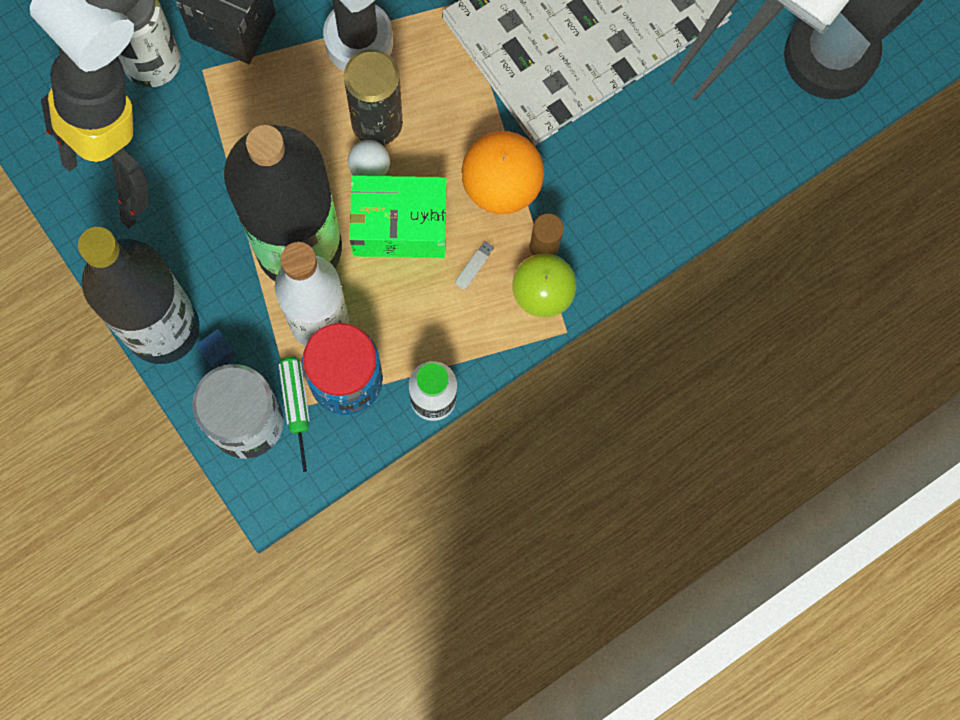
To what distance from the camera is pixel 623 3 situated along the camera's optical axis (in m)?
1.631

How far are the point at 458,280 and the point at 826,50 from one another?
1.433 feet

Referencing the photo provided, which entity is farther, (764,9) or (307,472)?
(307,472)

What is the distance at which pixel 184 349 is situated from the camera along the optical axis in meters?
1.544

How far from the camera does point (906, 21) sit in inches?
65.09

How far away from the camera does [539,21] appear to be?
5.332ft

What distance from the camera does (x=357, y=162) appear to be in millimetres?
1567

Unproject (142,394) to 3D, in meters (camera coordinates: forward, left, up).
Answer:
(2.187, 0.472, -0.048)

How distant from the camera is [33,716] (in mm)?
2095

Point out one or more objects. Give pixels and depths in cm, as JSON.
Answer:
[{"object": "bottle", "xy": [137, 297], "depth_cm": 135.8}]

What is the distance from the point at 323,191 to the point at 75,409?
0.943 metres

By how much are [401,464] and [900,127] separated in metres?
0.882

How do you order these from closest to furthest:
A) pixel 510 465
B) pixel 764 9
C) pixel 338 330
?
pixel 764 9 → pixel 338 330 → pixel 510 465

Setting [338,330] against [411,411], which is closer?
[338,330]

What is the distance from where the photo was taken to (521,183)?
153.5cm

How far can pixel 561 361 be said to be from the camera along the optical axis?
2.211 metres

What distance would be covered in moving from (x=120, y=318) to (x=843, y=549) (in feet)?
2.144

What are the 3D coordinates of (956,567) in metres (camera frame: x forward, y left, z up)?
(2.164, -0.660, -0.287)
